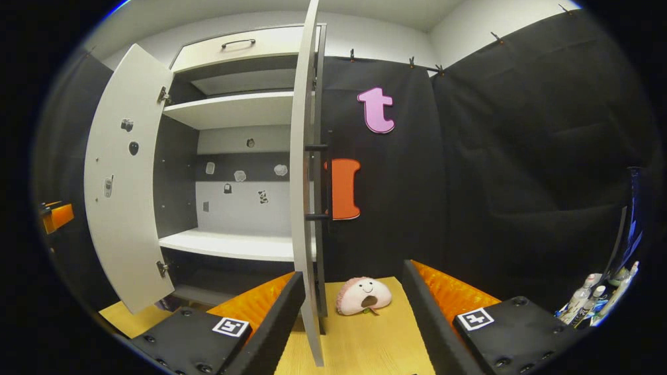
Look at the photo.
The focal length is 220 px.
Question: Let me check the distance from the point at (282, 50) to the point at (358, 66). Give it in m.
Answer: roughly 0.684 meters

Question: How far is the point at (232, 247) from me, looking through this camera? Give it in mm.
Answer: roughly 514 millimeters

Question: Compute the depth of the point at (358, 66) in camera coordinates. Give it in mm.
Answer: roughly 1027 millimeters

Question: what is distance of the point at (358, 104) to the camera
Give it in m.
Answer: roughly 1.007 meters

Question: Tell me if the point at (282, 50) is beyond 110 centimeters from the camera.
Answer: no

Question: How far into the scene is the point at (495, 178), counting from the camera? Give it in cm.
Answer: roughly 74.9 centimeters

